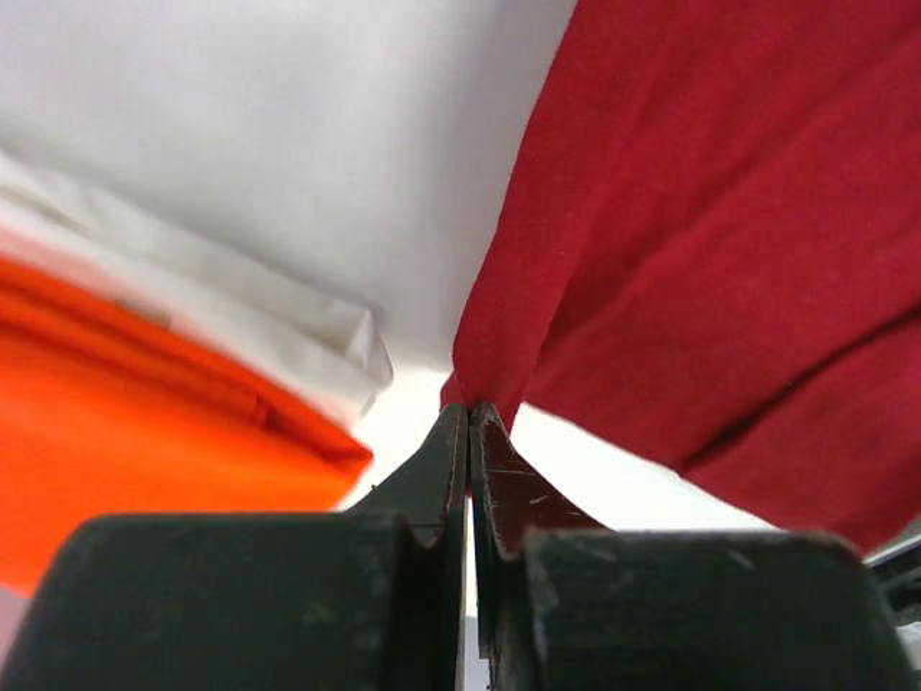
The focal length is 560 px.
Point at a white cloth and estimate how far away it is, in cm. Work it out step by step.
Location: (314, 341)
Opposite edges: (165, 326), (208, 241)
Size in pixels = √((208 − 165)² + (326 − 241)²) = 95 px
True size ≈ 3.2 cm
Depth = focal length × true size ÷ size in pixels = 560 × 3.2 ÷ 95 = 18.9 cm
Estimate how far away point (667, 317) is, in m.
0.217
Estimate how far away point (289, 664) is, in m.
0.029
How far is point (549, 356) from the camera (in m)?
0.226
